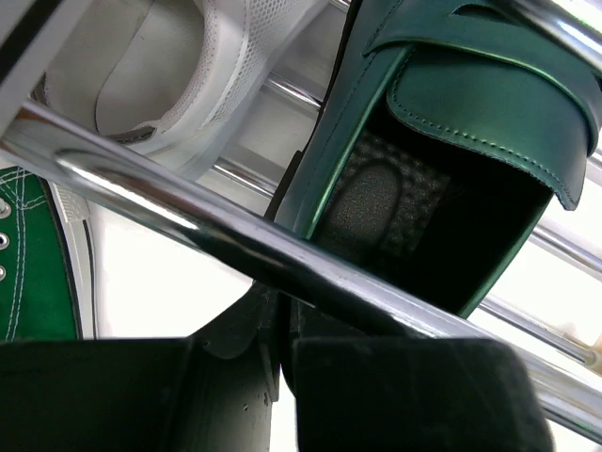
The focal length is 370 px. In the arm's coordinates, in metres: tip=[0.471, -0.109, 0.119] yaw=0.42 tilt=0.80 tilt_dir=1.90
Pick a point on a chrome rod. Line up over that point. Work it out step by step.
Chrome rod: pixel (42, 141)
Where the gripper would land: (281, 241)
Error right in the image: about -0.041 m
Error up in the image: about 0.038 m
Image right, in the arm's axes = (cos(yaw), sin(yaw)) = (cos(0.42), sin(0.42)) = (0.913, 0.408)
Image up, in the arm's axes = (-sin(yaw), cos(yaw)) = (-0.408, 0.913)
Move = error right * image right + error up * image up = -0.041 * (0.913, 0.408) + 0.038 * (-0.408, 0.913) = (-0.053, 0.018) m
Target = tip + move = (0.471, -0.109) + (-0.053, 0.018) = (0.418, -0.091) m
Distance to move = sqrt((-0.053)^2 + 0.018^2) = 0.056 m
Already lined up (within 0.02 m)? 0.056 >= 0.02, so no
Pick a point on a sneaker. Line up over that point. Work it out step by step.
Sneaker: pixel (47, 280)
Where the gripper would land: (281, 241)
Error right in the image: about -0.138 m
Error up in the image: about -0.017 m
Image right, in the arm's axes = (cos(yaw), sin(yaw)) = (cos(0.42), sin(0.42)) = (0.913, 0.408)
Image up, in the arm's axes = (-sin(yaw), cos(yaw)) = (-0.408, 0.913)
Move = error right * image right + error up * image up = -0.138 * (0.913, 0.408) + (-0.017) * (-0.408, 0.913) = (-0.119, -0.072) m
Target = tip + move = (0.471, -0.109) + (-0.119, -0.072) = (0.352, -0.181) m
Distance to move = sqrt((-0.119)^2 + (-0.072)^2) = 0.139 m
Already lined up (within 0.02 m)? 0.139 >= 0.02, so no
